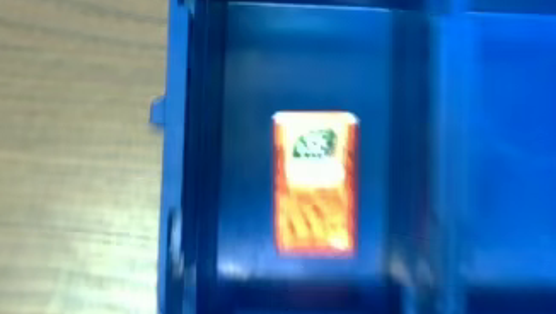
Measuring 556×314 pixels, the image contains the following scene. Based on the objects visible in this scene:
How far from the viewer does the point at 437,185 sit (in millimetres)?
188

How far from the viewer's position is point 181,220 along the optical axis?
18.9 centimetres

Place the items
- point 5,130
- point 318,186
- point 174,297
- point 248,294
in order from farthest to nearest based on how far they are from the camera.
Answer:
point 5,130 > point 248,294 > point 318,186 > point 174,297

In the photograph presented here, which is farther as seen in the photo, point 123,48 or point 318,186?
point 123,48

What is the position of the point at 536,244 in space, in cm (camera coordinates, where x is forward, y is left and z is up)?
(26.1, -12.7, -4.3)

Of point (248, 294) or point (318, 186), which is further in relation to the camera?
point (248, 294)

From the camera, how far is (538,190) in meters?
0.265

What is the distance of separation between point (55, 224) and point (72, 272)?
25mm

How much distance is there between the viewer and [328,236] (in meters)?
0.231

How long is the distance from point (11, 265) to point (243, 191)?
0.384 ft

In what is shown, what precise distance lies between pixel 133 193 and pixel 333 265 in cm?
10.3

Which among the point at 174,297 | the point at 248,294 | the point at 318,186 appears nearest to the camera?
the point at 174,297

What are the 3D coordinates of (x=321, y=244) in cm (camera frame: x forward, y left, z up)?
(23.2, -1.9, -3.7)

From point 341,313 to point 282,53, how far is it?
0.418 feet

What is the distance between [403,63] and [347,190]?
7.9 cm

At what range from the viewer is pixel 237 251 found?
263 millimetres

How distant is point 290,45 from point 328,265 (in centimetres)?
10.8

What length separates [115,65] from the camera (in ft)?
0.934

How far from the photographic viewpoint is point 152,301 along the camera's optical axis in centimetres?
26.4

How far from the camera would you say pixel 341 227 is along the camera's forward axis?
23.1 centimetres

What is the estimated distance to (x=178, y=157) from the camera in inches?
7.48

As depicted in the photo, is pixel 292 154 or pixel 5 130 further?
pixel 5 130

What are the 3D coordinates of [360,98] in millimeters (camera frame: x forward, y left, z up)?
(273, -41, 28)
